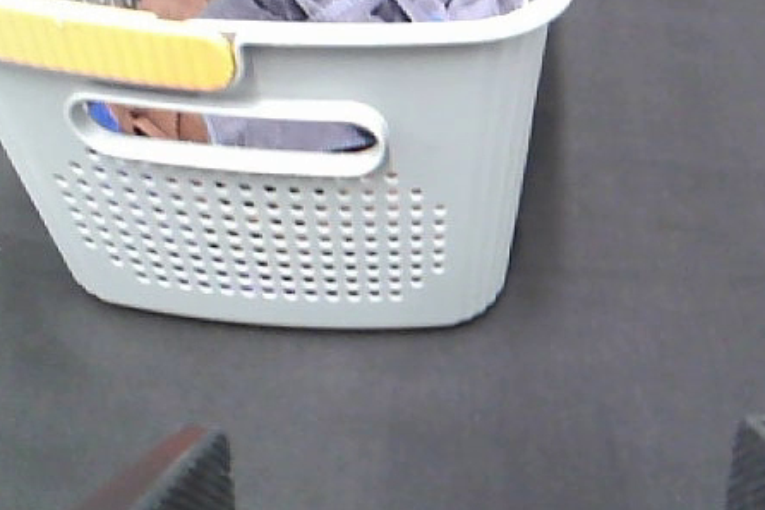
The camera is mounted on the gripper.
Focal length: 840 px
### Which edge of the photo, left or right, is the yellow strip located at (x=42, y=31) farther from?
Right

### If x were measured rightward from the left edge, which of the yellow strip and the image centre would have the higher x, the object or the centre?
The centre

